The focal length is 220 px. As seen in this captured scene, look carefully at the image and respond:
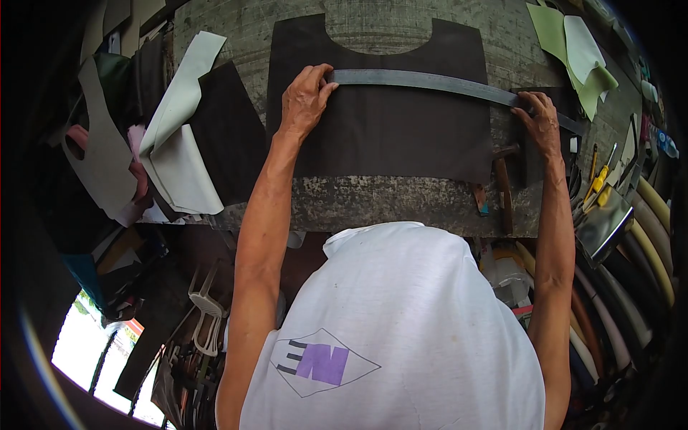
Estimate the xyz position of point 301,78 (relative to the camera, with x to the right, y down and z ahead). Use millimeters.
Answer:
(-78, -230, 281)

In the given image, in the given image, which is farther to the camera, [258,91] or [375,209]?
[375,209]

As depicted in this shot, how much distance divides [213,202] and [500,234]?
74.2cm

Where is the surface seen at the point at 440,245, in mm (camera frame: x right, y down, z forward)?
(134, 29, 314)

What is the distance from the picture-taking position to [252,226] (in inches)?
11.66

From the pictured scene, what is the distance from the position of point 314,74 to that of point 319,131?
0.13 metres

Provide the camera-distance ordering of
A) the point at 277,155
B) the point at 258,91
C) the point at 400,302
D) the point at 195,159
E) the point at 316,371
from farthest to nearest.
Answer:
the point at 195,159, the point at 258,91, the point at 277,155, the point at 400,302, the point at 316,371

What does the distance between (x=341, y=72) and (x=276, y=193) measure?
0.24m

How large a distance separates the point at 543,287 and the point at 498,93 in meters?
0.36

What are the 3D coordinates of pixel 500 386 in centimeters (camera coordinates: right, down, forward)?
(14.9, 16.1, 13.6)

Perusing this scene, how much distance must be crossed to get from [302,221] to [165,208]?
45.6 centimetres

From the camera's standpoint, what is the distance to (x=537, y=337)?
0.639ft

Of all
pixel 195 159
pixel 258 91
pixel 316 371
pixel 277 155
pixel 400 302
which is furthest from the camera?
pixel 195 159

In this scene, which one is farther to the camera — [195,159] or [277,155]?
[195,159]

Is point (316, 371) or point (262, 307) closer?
point (316, 371)

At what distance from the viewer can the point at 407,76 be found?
0.31 m

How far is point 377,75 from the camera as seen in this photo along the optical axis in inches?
12.38

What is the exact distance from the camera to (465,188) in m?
0.43

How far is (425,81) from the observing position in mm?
305

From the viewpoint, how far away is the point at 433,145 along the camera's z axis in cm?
38.7

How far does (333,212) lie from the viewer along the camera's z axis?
0.50 m

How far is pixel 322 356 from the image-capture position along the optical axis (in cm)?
19.2

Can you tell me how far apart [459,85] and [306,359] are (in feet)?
1.53
